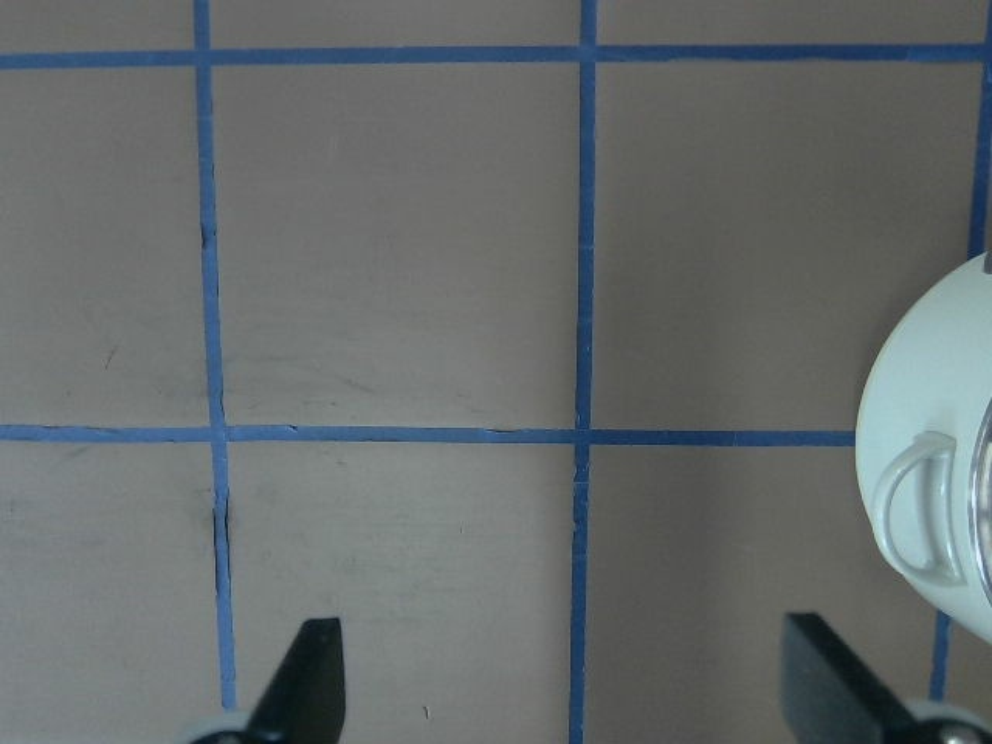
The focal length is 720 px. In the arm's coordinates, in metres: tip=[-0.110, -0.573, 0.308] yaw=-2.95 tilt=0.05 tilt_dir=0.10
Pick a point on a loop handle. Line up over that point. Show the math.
Loop handle: at (915, 502)
Going straight down, the gripper lands at: (541, 415)
Offset right in the image ~ 0.182 m
Offset up in the image ~ -0.027 m
Image right, in the arm's axes = (cos(yaw), sin(yaw)) = (cos(-2.95), sin(-2.95)) = (-0.982, -0.190)
Image up, in the arm's axes = (-sin(yaw), cos(yaw)) = (0.190, -0.982)
Move = offset right * image right + offset up * image up = 0.182 * (-0.982, -0.190) + (-0.027) * (0.190, -0.982) = (-0.184, -0.008) m
Goal = tip + move = (-0.110, -0.573) + (-0.184, -0.008) = (-0.294, -0.581) m
Distance to move = sqrt((-0.184)**2 + (-0.008)**2) = 0.184 m
Lined up to begin with (within 0.02 m)? 0.184 >= 0.02, so no
